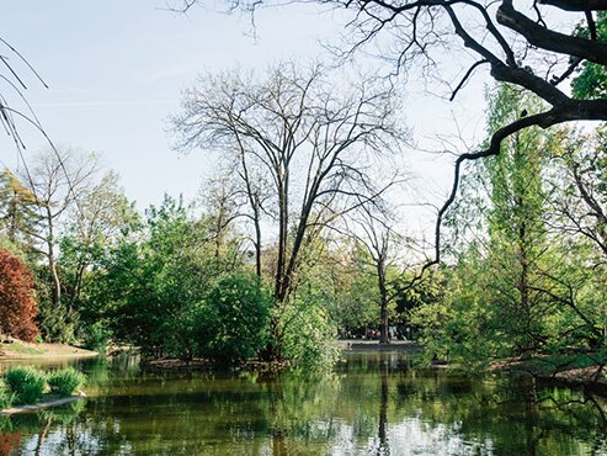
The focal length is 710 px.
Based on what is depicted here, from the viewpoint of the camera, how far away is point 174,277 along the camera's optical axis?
123 feet

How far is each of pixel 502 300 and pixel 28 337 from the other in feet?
102

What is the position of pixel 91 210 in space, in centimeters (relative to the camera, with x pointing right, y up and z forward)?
(-1570, 132, 5318)

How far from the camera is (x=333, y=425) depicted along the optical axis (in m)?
14.8

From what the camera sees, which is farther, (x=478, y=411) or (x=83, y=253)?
(x=83, y=253)

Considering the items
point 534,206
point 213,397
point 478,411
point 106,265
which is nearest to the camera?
point 478,411

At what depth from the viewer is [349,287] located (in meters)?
40.0

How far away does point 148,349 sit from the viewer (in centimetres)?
3860

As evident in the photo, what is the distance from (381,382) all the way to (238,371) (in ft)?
29.2

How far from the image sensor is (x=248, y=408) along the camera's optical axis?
58.4ft

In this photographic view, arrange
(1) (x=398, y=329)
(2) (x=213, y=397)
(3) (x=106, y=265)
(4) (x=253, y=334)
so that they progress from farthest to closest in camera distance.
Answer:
(1) (x=398, y=329) > (3) (x=106, y=265) > (4) (x=253, y=334) > (2) (x=213, y=397)

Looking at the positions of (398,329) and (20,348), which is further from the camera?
(398,329)

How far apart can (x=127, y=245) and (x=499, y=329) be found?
2575cm

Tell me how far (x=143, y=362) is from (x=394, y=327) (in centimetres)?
4130

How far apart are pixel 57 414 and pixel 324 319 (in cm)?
1650

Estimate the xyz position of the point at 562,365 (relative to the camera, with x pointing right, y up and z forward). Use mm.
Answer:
(6765, -3592, 18612)

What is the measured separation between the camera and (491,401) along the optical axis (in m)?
19.5

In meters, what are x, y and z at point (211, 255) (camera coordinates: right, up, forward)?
(-5.00, -1.50, 38.78)

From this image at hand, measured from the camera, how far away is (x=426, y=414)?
16.4 meters

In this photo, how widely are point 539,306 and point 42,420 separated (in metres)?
13.0

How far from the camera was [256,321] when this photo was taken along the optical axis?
32401mm

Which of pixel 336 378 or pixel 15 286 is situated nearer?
pixel 336 378

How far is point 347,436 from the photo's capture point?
13.3 m
